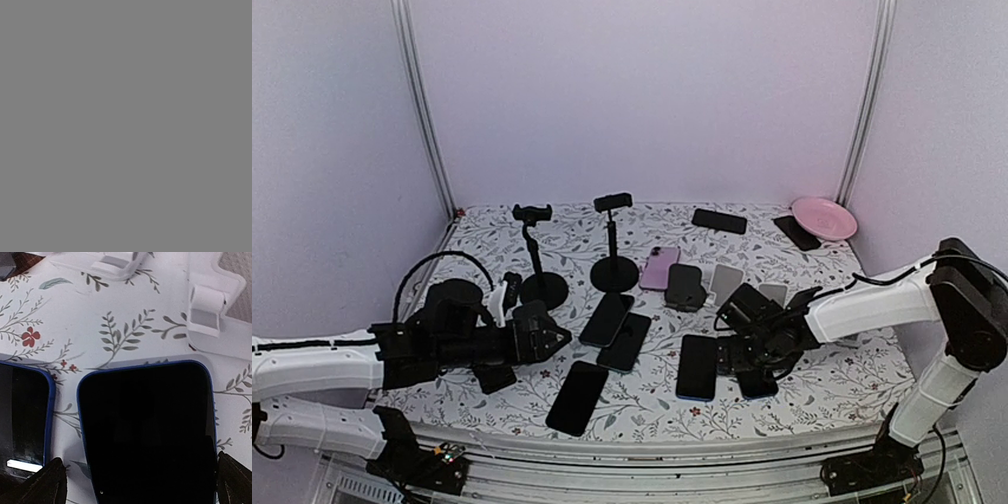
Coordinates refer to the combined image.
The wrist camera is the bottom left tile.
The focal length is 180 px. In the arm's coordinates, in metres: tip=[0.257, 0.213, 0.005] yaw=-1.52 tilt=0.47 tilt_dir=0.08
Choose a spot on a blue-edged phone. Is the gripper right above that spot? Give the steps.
Blue-edged phone: at (146, 430)
Spot straight below the gripper: (141, 468)
Error right in the image ≈ 0.002 m
Error up in the image ≈ 0.024 m
Image right, in the arm's axes = (cos(yaw), sin(yaw)) = (cos(-1.52), sin(-1.52)) = (0.051, -0.999)
Image up, in the arm's axes = (-sin(yaw), cos(yaw)) = (0.999, 0.051)
Move = error right * image right + error up * image up = 0.002 * (0.051, -0.999) + 0.024 * (0.999, 0.051) = (0.024, -0.001) m
Goal = tip + move = (0.257, 0.213) + (0.024, -0.001) = (0.281, 0.212) m
Length of the move = sqrt(0.024^2 + (-0.001)^2) = 0.024 m
Lined up (within 0.02 m)? 0.024 >= 0.02, so no
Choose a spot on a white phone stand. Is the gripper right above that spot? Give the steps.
White phone stand: at (232, 312)
Spot straight below the gripper: (141, 468)
Error right in the image ≈ 0.048 m
Error up in the image ≈ 0.084 m
Image right, in the arm's axes = (cos(yaw), sin(yaw)) = (cos(-1.52), sin(-1.52)) = (0.051, -0.999)
Image up, in the arm's axes = (-sin(yaw), cos(yaw)) = (0.999, 0.051)
Move = error right * image right + error up * image up = 0.048 * (0.051, -0.999) + 0.084 * (0.999, 0.051) = (0.086, -0.044) m
Goal = tip + move = (0.257, 0.213) + (0.086, -0.044) = (0.343, 0.169) m
Length of the move = sqrt(0.086^2 + (-0.044)^2) = 0.097 m
Lined up (within 0.02 m)? 0.097 >= 0.02, so no
